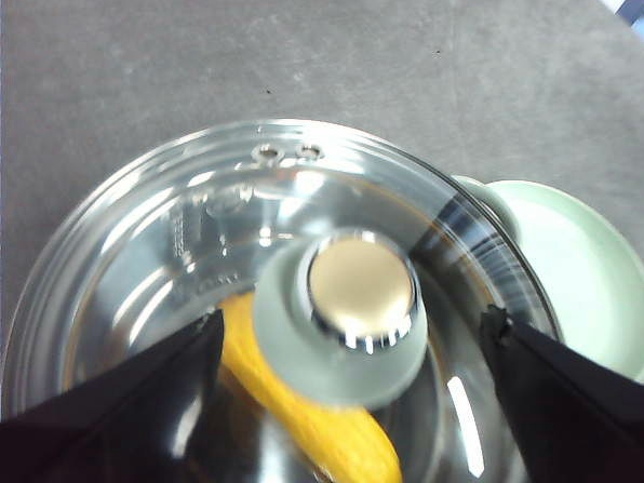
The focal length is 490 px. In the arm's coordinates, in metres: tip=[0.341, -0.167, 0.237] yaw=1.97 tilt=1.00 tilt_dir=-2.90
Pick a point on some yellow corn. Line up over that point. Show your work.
Yellow corn: pixel (314, 419)
Going straight down, the gripper lands at: (316, 390)
Offset right in the image: about 0.012 m
Offset up in the image: about 0.009 m (measured parallel to the ground, though from here the point appears below the landing spot)
Image right, in the arm's axes = (cos(yaw), sin(yaw)) = (cos(1.97), sin(1.97)) = (-0.389, 0.921)
Image up, in the arm's axes = (-sin(yaw), cos(yaw)) = (-0.921, -0.389)
Move = offset right * image right + offset up * image up = 0.012 * (-0.389, 0.921) + 0.009 * (-0.921, -0.389) = (-0.013, 0.008) m
Target = tip + move = (0.341, -0.167) + (-0.013, 0.008) = (0.328, -0.159) m
Distance to move = sqrt((-0.013)^2 + 0.008^2) = 0.015 m
Lined up before the move (within 0.02 m)? 0.015 < 0.02, so yes
